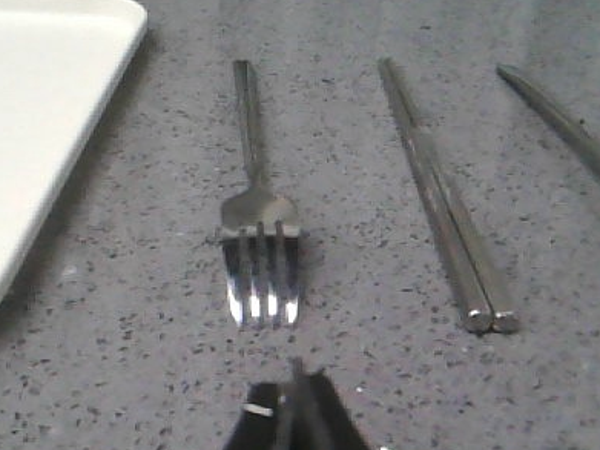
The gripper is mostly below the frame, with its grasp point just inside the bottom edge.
Compared with the jaws, the fork is off to the left.
The approach-axis offset between the TCP and the slim shiny metal utensil at pixel (481, 294) is 9.7 cm.
Looking down the gripper's axis, the fingertips are behind the fork by 12.0 cm.
The left/right displacement of the slim shiny metal utensil at pixel (481, 294) relative to the tool tip is 5.3 cm to the right.
